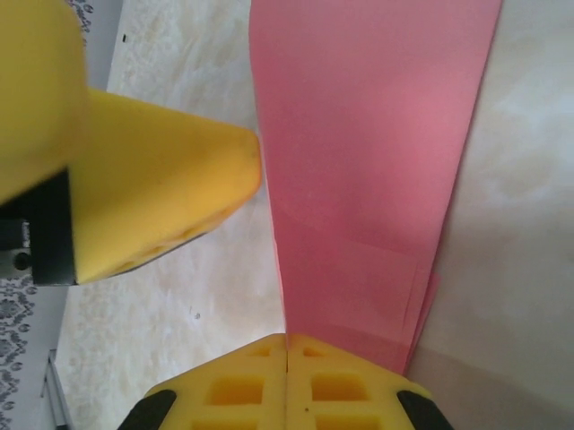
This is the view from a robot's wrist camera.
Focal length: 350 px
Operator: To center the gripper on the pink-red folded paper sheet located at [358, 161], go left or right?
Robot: Right.
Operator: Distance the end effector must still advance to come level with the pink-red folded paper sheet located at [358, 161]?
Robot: Approx. 4.4 cm.
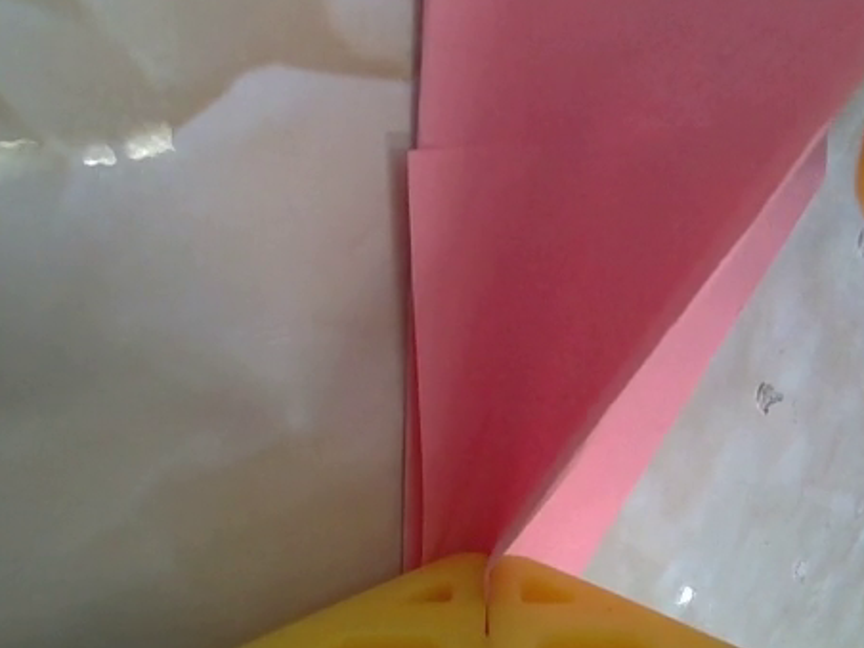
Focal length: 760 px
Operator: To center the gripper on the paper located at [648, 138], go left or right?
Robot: Right.
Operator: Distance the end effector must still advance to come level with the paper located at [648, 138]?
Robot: Approx. 1.8 cm.
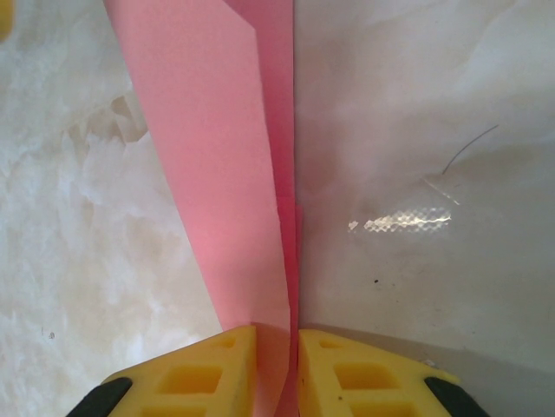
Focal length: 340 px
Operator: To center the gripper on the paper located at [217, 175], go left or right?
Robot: Left.
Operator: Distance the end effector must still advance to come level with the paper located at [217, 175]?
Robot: Approx. 2.2 cm.
